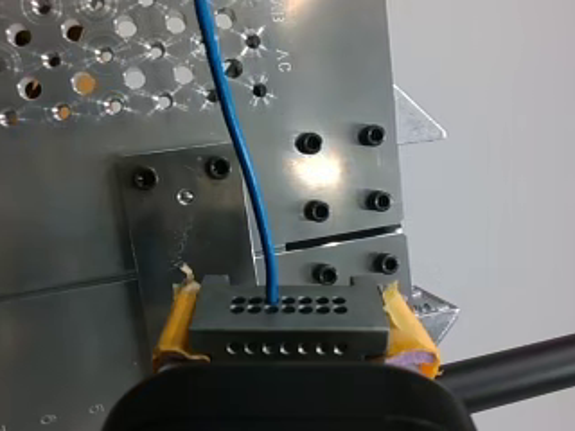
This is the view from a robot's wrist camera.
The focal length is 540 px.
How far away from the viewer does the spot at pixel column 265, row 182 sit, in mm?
The camera is 238 millimeters from the spot at pixel column 265, row 182.
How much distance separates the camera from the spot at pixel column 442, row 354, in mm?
It's 314 millimeters away.
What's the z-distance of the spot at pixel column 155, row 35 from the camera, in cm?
Estimated at 22.0 centimeters.
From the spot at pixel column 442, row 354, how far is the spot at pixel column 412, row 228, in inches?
I get 3.1 inches.
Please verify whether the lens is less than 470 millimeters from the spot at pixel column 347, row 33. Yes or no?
yes
